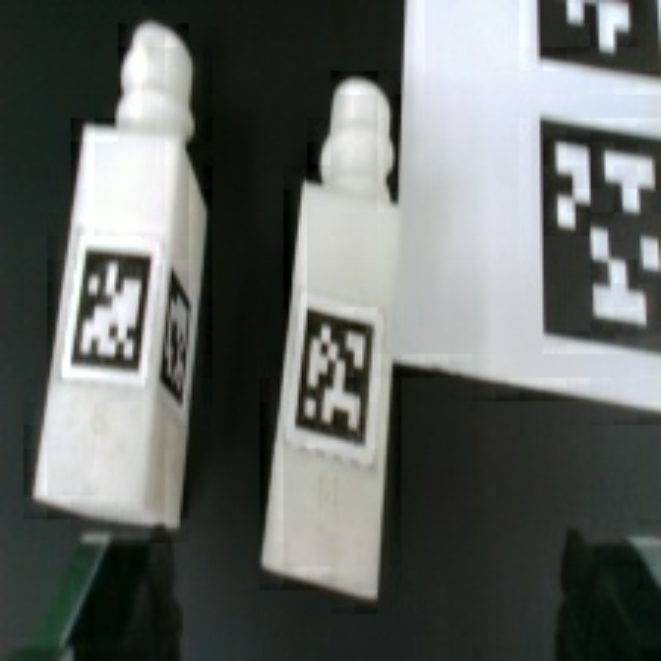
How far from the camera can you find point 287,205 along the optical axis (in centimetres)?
17.3

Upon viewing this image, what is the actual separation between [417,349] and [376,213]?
38mm

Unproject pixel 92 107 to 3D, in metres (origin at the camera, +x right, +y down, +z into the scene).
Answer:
(-0.093, -0.047, 0.180)

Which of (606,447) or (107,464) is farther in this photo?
(606,447)

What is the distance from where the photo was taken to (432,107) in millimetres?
181

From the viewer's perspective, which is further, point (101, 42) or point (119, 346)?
point (101, 42)

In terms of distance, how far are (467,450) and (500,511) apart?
0.049 feet

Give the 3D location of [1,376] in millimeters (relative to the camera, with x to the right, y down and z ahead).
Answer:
(-116, 10, 162)

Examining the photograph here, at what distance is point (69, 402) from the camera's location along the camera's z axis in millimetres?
131

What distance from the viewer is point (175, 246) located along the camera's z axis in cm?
14.4

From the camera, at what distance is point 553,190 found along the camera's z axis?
17.4cm

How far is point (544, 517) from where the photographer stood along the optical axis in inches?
6.04

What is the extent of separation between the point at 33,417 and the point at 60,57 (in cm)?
8.1

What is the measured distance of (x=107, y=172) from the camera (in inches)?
5.63

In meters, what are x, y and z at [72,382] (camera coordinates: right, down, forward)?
(-0.074, 0.009, 0.132)

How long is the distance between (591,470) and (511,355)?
33mm

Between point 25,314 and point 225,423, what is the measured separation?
0.249 ft

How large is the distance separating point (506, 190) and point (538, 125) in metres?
0.021

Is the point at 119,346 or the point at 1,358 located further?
the point at 1,358

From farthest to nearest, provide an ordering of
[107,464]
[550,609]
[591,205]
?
[591,205]
[550,609]
[107,464]

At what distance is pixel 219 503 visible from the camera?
0.506 feet

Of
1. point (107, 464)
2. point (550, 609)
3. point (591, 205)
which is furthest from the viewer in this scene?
point (591, 205)

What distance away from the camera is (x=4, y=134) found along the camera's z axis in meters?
0.178
